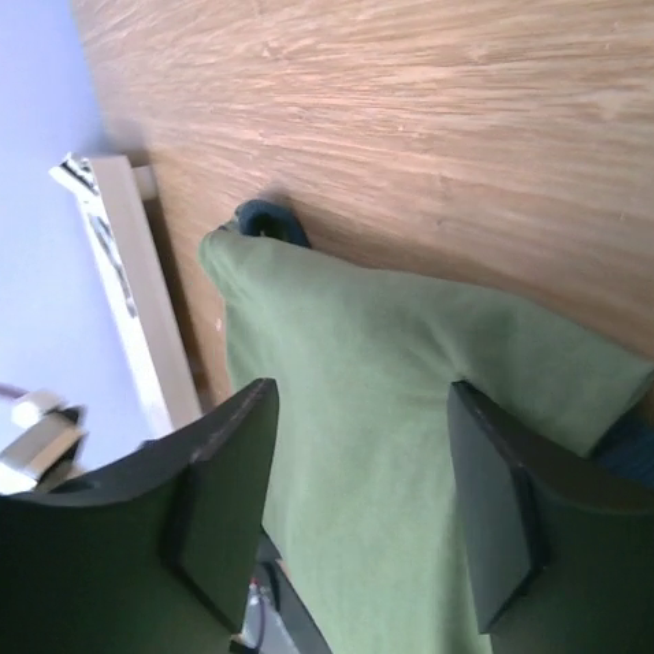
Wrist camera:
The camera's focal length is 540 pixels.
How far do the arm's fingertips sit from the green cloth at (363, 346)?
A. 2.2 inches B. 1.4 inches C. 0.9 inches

C

